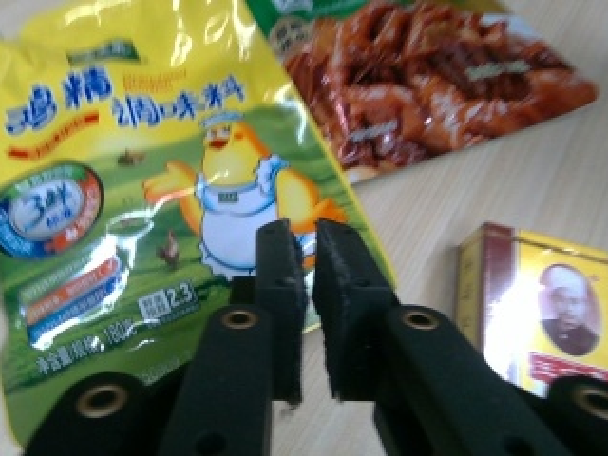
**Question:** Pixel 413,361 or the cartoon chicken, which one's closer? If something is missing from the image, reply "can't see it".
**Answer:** Pixel 413,361.

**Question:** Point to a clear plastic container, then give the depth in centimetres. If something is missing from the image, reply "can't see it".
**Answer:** can't see it

